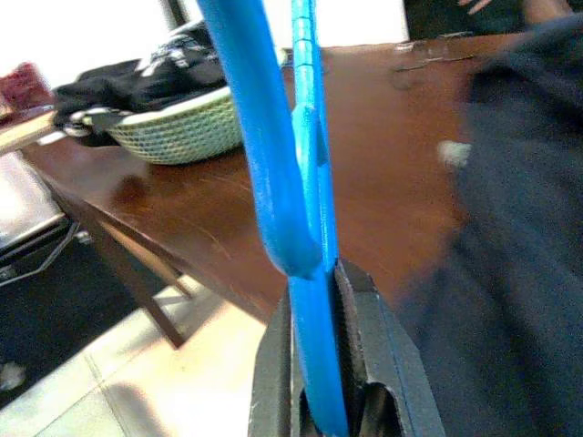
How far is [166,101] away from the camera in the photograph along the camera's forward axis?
0.442 m

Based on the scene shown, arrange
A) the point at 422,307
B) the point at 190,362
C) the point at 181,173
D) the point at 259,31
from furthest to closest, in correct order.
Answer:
1. the point at 190,362
2. the point at 181,173
3. the point at 422,307
4. the point at 259,31

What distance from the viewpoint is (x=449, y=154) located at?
328 millimetres

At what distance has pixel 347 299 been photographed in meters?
0.081

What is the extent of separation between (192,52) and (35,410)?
112.5cm

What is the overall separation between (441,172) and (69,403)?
1.173 m

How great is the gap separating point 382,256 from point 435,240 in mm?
37

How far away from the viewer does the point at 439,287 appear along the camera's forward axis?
0.217 meters

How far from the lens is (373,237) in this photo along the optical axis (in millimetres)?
269

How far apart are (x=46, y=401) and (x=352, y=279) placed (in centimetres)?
130.2

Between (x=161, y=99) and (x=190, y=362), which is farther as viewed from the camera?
(x=190, y=362)

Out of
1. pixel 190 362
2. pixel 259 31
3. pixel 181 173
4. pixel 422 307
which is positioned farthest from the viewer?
pixel 190 362

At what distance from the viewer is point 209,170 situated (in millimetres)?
428

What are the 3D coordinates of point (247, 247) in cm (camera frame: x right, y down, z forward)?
(-3.5, 2.6, 30.0)

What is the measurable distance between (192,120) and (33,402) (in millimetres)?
1111

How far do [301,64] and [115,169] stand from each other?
0.459m

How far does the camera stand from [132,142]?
0.446 meters

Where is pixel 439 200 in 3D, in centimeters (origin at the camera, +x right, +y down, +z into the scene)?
(11.4, -1.1, 28.0)

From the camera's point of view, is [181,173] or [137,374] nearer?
[181,173]

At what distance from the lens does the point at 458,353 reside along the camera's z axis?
0.178 m

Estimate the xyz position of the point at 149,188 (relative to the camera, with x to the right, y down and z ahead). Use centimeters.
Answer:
(-16.3, -3.1, 43.0)

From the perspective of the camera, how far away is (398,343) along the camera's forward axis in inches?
2.91
